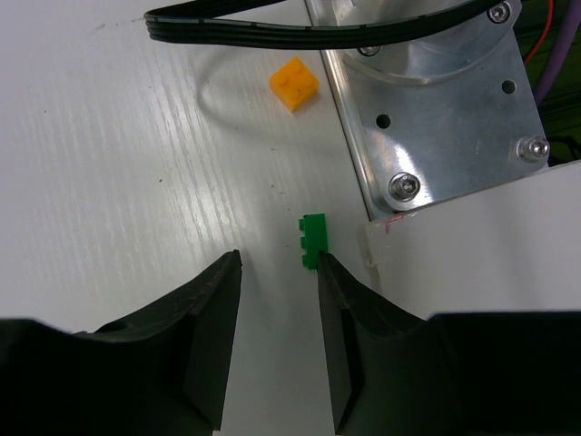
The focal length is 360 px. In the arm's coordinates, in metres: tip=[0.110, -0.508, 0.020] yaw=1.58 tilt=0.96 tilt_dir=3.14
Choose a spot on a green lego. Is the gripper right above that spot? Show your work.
Green lego: pixel (313, 240)
Spot straight below the gripper: (278, 261)
Offset right in the image: about 0.016 m
Offset up in the image: about 0.010 m
Image right, in the arm's axes = (cos(yaw), sin(yaw)) = (cos(1.58), sin(1.58)) = (-0.009, 1.000)
Image up, in the arm's axes = (-sin(yaw), cos(yaw)) = (-1.000, -0.009)
Move = offset right * image right + offset up * image up = 0.016 * (-0.009, 1.000) + 0.010 * (-1.000, -0.009) = (-0.010, 0.016) m
Target = tip + move = (0.110, -0.508) + (-0.010, 0.016) = (0.100, -0.492) m
Distance to move = sqrt((-0.010)^2 + 0.016^2) = 0.019 m
Lined up (within 0.02 m)? 0.019 < 0.02, so yes
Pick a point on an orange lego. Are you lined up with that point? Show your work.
Orange lego: pixel (295, 84)
Spot straight below the gripper: (278, 261)
Offset right in the image: about 0.008 m
Offset up in the image: about 0.078 m
Image right, in the arm's axes = (cos(yaw), sin(yaw)) = (cos(1.58), sin(1.58)) = (-0.009, 1.000)
Image up, in the arm's axes = (-sin(yaw), cos(yaw)) = (-1.000, -0.009)
Move = offset right * image right + offset up * image up = 0.008 * (-0.009, 1.000) + 0.078 * (-1.000, -0.009) = (-0.078, 0.007) m
Target = tip + move = (0.110, -0.508) + (-0.078, 0.007) = (0.032, -0.501) m
Distance to move = sqrt((-0.078)^2 + 0.007^2) = 0.078 m
Lined up (within 0.02 m)? 0.078 >= 0.02, so no
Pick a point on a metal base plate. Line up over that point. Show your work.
Metal base plate: pixel (436, 119)
Spot straight below the gripper: (278, 261)
Offset right in the image: about 0.069 m
Offset up in the image: about 0.061 m
Image right, in the arm's axes = (cos(yaw), sin(yaw)) = (cos(1.58), sin(1.58)) = (-0.009, 1.000)
Image up, in the arm's axes = (-sin(yaw), cos(yaw)) = (-1.000, -0.009)
Move = offset right * image right + offset up * image up = 0.069 * (-0.009, 1.000) + 0.061 * (-1.000, -0.009) = (-0.062, 0.068) m
Target = tip + move = (0.110, -0.508) + (-0.062, 0.068) = (0.048, -0.440) m
Distance to move = sqrt((-0.062)^2 + 0.068^2) = 0.092 m
Lined up before the move (within 0.02 m)? 0.092 >= 0.02, so no
